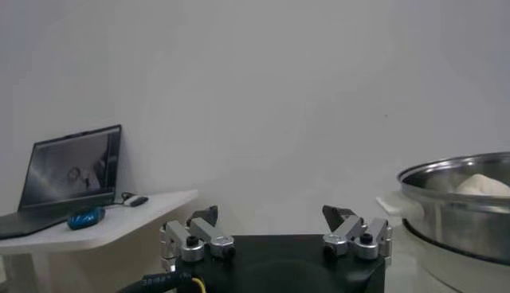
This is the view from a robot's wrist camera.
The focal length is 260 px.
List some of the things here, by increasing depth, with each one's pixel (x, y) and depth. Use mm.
1. stainless steel pot: [478, 226], 274 mm
2. blue computer mouse: [84, 218], 491 mm
3. small black plastic device: [129, 199], 665 mm
4. black laptop: [65, 175], 802 mm

